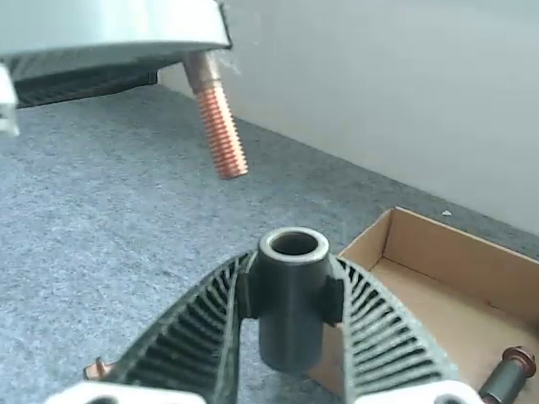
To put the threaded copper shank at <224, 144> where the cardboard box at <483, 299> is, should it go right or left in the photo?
right
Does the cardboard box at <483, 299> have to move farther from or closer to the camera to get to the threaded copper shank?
closer
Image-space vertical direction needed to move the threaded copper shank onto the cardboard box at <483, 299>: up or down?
down
